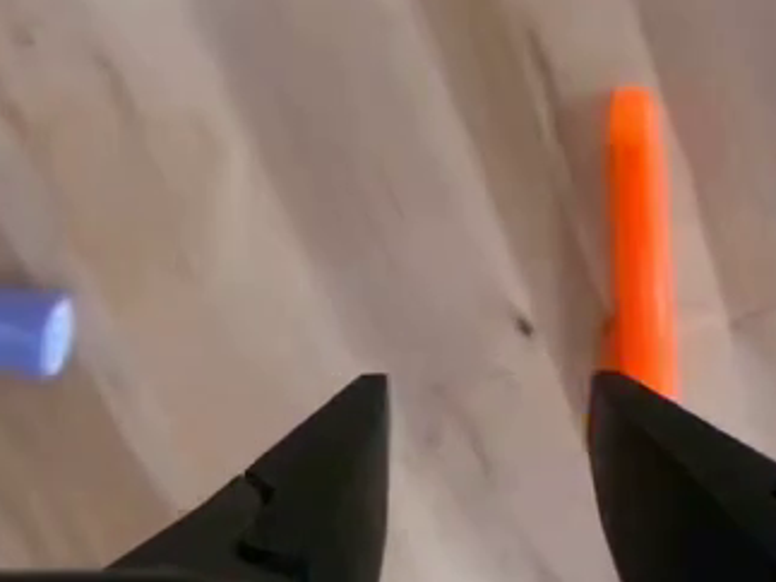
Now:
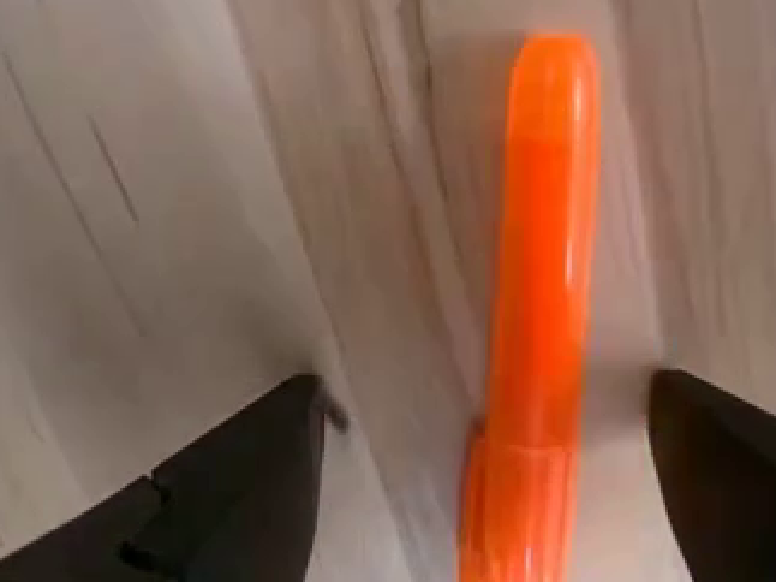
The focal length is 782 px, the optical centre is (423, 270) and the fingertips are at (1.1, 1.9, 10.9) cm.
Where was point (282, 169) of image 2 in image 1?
[485, 180]
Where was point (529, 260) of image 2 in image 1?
[632, 212]
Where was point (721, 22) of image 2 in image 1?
[713, 71]
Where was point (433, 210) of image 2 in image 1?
[569, 193]
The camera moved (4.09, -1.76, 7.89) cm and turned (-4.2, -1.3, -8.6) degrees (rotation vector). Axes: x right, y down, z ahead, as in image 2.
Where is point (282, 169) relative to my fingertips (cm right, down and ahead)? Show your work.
Same point in image 1: (485, 180)
Lens distortion: small
Without the rotation = (485, 180) rotated by (4.2, 1.3, 8.6) degrees = (521, 133)
Shift in x = 521 − 282 = 239 px
Pixels from centre = 521 − 423 = 98 px
Depth = (focal length × move right − pixels from centre × move ahead) ÷ shift = (782 × 4.09 − 98 × 7.89) ÷ 239 = (3198.38 − 773.22) ÷ 239 = 2425.16 ÷ 239 = 10.1 cm
Right of the camera = (x − centre x) × depth ÷ focal length = (282 − 423) × 10.1 ÷ 782 = -1.8 cm
Down from the camera = (y − centre y) × depth ÷ focal length = (169 − 270) × 10.1 ÷ 782 = -1.3 cm
From the fingertips = (right, down, depth) − fingertips = (-1.8, -1.3, 10.1) − (1.1, 1.9, 10.9) = (-2.9, -3.2, -0.8) cm
Between the fingers? no
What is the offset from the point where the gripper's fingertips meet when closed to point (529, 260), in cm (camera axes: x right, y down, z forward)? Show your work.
Same point in image 1: (632, 212)
Lens distortion: small
Without the rotation = (632, 212) rotated by (4.2, 1.3, 8.6) degrees = (663, 187)
Shift in x = 663 − 529 = 134 px
Pixels from centre = 663 − 423 = 240 px
Depth = (focal length × move right − pixels from centre × move ahead) ÷ shift = (782 × 4.09 − 240 × 7.89) ÷ 134 = (3198.38 − 1893.6) ÷ 134 = 1304.78 ÷ 134 = 9.7 cm
Right of the camera = (x − centre x) × depth ÷ focal length = (529 − 423) × 9.7 ÷ 782 = 1.3 cm
Down from the camera = (y − centre y) × depth ÷ focal length = (260 − 270) × 9.7 ÷ 782 = -0.1 cm
From the fingertips = (right, down, depth) − fingertips = (1.3, -0.1, 9.7) − (1.1, 1.9, 10.9) = (0.2, -2.0, -1.2) cm
Between the fingers? no
